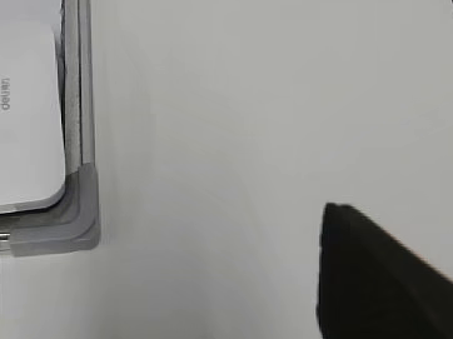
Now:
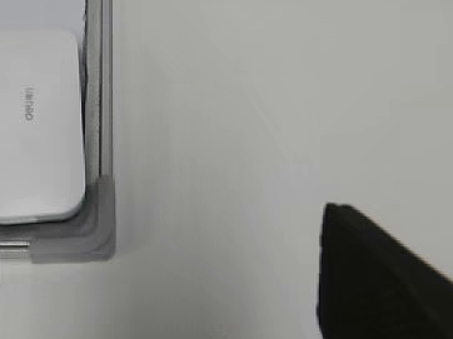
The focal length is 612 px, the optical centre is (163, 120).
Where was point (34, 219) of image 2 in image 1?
[13, 209]
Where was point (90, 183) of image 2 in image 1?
[71, 172]
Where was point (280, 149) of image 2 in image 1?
[266, 132]
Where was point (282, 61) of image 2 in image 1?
[263, 47]
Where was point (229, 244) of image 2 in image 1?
[218, 228]
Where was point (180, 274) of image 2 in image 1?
[168, 260]
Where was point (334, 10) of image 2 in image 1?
out of view
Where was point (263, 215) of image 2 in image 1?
[251, 198]
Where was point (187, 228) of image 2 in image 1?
[173, 214]
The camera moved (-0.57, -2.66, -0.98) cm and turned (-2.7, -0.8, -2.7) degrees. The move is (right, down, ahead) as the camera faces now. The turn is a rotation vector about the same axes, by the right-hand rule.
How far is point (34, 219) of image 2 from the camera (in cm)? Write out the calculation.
In image 1: (13, 209)
Lens distortion: small
Without the rotation = (13, 209) rotated by (2.7, 0.8, 2.7) degrees = (20, 173)
Shift in y = 173 - 219 = -46 px
Pixels from centre = 173 - 120 = 53 px
Depth = (focal length * move down - pixels from centre * move ahead) / shift = (612 * (-2.66) - 53 * (-0.98)) / (-46) = (-1627.92 - (-51.94)) / (-46) = -1575.98 / (-46) = 34.3 cm
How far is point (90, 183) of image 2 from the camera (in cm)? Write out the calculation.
In image 1: (71, 172)
Lens distortion: small
Without the rotation = (71, 172) rotated by (2.7, 0.8, 2.7) degrees = (78, 139)
Shift in y = 139 - 183 = -44 px
Pixels from centre = 139 - 120 = 19 px
Depth = (focal length * move down - pixels from centre * move ahead) / shift = (612 * (-2.66) - 19 * (-0.98)) / (-44) = (-1627.92 - (-18.62)) / (-44) = -1609.3 / (-44) = 36.6 cm
